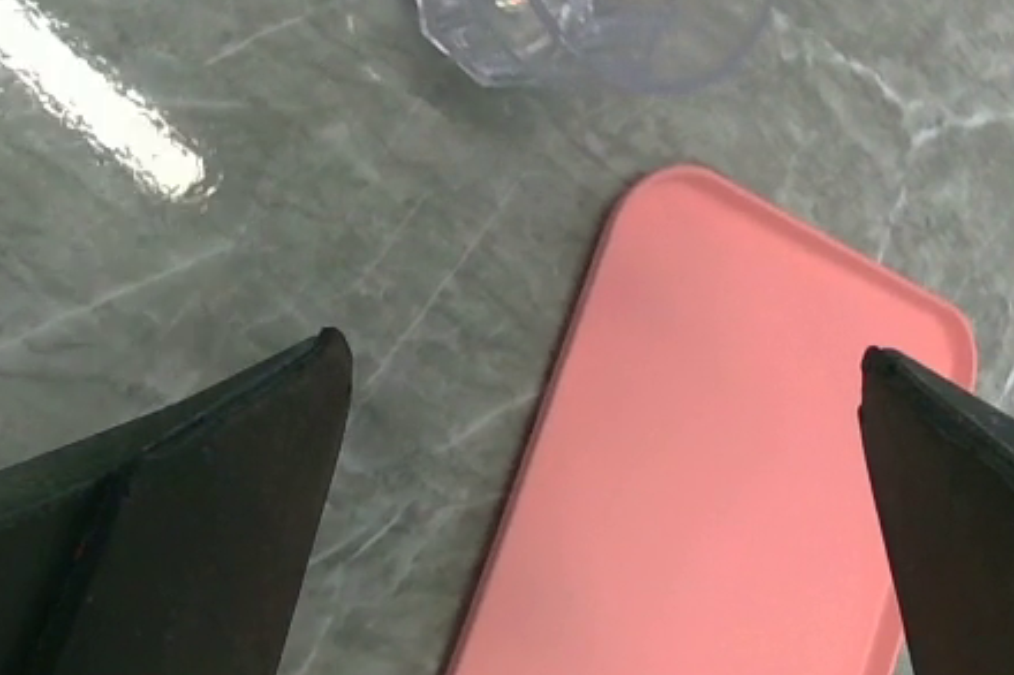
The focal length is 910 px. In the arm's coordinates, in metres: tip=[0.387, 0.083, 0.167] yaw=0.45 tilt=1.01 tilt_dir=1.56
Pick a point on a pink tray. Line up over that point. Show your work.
Pink tray: at (683, 634)
Where the gripper would land: (330, 300)
Offset right in the image ~ 0.139 m
Offset up in the image ~ -0.138 m
Image right, in the arm's axes = (cos(yaw), sin(yaw)) = (cos(0.45), sin(0.45)) = (0.900, 0.435)
Image up, in the arm's axes = (-sin(yaw), cos(yaw)) = (-0.435, 0.900)
Move = offset right * image right + offset up * image up = 0.139 * (0.900, 0.435) + (-0.138) * (-0.435, 0.900) = (0.185, -0.064) m
Target = tip + move = (0.387, 0.083) + (0.185, -0.064) = (0.572, 0.019) m
Length of the move = sqrt(0.185**2 + (-0.064)**2) = 0.196 m
Lined up already (within 0.02 m)? 0.196 >= 0.02, so no
